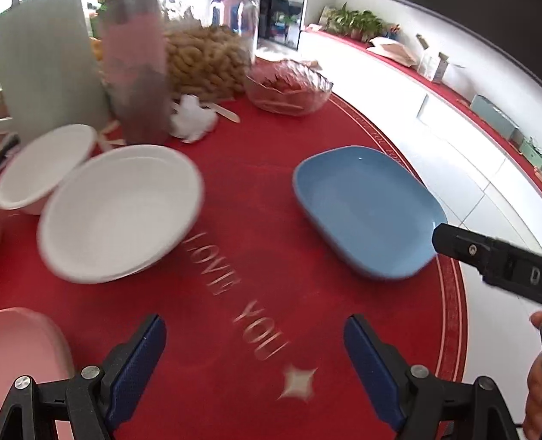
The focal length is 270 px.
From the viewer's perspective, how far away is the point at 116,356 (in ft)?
0.23

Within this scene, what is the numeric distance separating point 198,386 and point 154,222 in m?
0.13

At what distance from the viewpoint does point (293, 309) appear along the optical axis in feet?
0.58

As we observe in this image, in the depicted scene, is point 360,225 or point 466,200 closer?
point 360,225

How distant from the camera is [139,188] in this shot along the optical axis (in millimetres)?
209

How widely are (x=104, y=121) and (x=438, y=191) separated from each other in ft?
3.91

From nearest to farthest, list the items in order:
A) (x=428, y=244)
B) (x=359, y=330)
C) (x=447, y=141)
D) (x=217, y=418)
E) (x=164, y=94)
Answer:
(x=359, y=330), (x=217, y=418), (x=428, y=244), (x=164, y=94), (x=447, y=141)

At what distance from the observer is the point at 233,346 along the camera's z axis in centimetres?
15.7

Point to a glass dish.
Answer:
(289, 87)

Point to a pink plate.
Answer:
(3, 354)

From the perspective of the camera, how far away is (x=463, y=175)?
1120 millimetres

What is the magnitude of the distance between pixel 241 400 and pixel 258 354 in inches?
1.30

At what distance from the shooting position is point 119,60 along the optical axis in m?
0.18

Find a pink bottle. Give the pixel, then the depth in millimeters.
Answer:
(136, 62), 192 millimeters

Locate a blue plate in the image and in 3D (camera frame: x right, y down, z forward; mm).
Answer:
[364,208], at (91, -13, 247)

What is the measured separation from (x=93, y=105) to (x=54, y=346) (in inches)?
11.87

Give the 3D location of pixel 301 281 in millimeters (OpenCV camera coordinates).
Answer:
(23, 45, 193)

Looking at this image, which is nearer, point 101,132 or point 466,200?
point 101,132

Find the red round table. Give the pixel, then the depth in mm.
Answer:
[261, 427], 125 mm

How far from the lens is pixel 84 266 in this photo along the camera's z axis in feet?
0.46

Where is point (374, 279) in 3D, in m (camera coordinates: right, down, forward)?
(0.085, 0.047, 0.201)

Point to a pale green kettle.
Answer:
[41, 53]

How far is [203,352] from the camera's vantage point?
151 mm
